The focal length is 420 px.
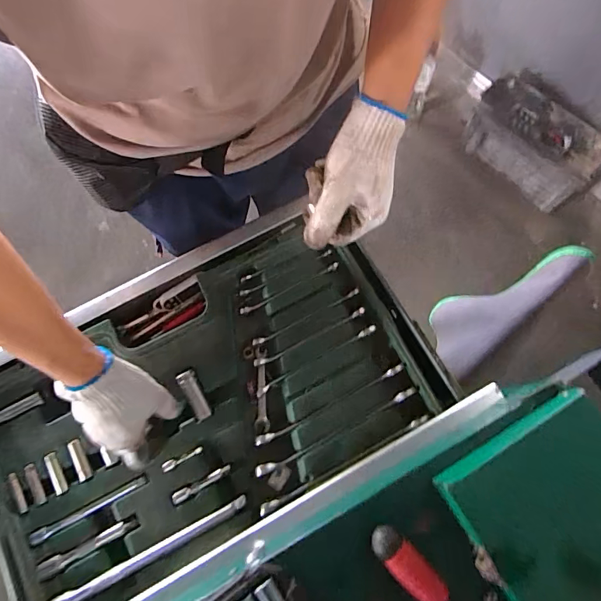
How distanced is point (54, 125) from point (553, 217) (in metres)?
1.618

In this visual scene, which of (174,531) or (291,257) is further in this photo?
(291,257)

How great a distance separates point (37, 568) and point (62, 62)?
579mm

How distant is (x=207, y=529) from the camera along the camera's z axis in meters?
0.525

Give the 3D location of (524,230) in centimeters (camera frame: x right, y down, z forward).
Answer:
(84.2, -26.2, 156.8)

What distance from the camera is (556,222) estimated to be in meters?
1.540

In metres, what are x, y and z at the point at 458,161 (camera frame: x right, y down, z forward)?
(0.637, -0.557, 1.679)

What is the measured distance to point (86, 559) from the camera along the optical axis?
527 mm

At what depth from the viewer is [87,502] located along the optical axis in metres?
0.539

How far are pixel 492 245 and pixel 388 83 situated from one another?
1313 millimetres

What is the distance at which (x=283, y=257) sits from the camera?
24.56 inches

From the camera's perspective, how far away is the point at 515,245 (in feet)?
5.098

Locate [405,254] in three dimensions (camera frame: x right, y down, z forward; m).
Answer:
(0.395, -0.175, 1.575)

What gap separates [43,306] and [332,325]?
35.2 centimetres

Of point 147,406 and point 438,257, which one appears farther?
point 438,257

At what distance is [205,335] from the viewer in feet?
1.935

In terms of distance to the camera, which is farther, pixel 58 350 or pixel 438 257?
pixel 438 257

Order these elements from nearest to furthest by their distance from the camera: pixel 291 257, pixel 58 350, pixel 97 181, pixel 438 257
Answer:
pixel 58 350 < pixel 97 181 < pixel 291 257 < pixel 438 257

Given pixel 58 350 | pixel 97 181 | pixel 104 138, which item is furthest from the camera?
pixel 97 181

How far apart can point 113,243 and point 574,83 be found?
1.777 m

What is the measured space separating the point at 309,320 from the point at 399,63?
343mm

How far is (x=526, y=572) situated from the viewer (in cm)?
34.9

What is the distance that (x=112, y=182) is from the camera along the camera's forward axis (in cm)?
51.9
